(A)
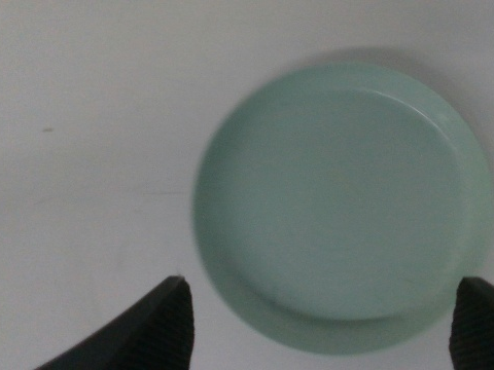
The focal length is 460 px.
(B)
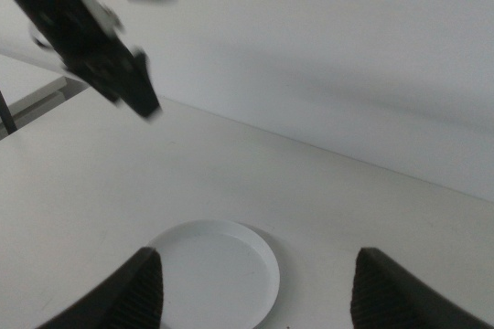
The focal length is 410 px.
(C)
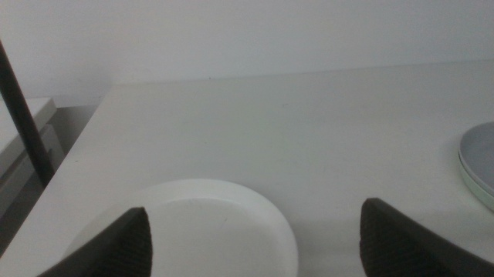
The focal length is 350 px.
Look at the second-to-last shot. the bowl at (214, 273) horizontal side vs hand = Left.
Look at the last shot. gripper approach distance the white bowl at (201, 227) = 164 mm.
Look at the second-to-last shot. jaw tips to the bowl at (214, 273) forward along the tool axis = 353 mm.
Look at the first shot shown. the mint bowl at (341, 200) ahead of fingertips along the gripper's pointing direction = 177 mm.
